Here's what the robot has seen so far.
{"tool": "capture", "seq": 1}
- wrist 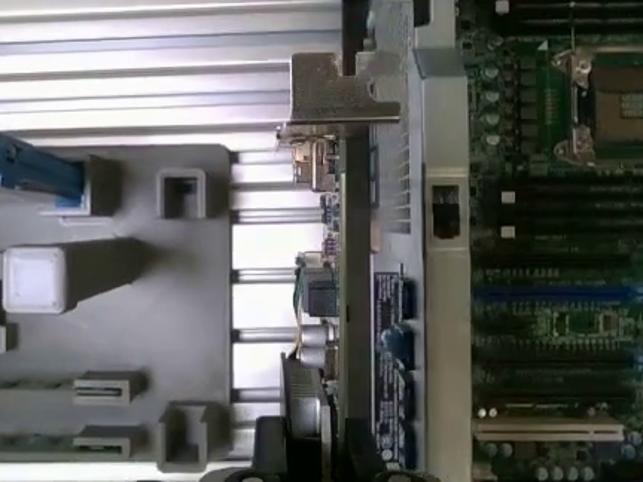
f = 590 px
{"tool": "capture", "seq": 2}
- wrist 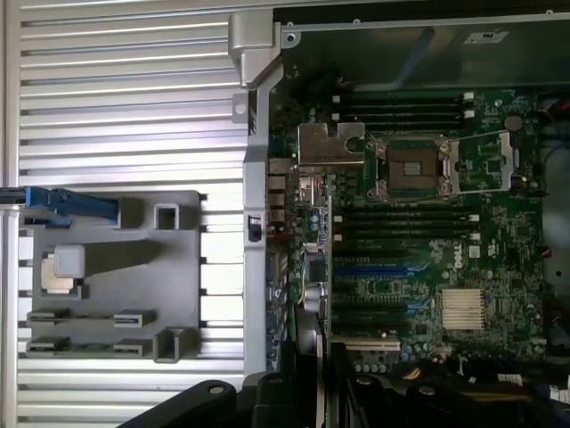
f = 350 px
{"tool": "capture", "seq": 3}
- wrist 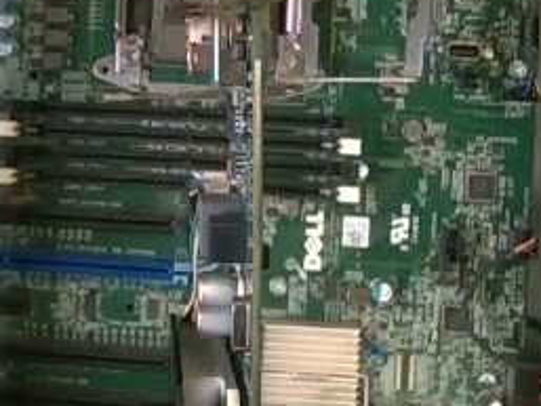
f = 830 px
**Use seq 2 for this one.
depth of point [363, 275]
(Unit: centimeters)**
About 40.2cm.

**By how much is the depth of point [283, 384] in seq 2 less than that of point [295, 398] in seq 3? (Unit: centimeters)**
28.1cm.

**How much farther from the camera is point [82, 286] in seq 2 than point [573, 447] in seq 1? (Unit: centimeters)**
6.4cm.

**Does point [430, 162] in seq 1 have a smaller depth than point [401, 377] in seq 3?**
Yes.

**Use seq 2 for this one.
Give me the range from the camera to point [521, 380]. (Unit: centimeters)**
About 34.6cm.

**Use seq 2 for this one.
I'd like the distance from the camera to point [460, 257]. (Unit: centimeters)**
About 39.4cm.

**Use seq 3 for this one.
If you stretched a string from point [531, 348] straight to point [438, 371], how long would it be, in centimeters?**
About 4.5cm.

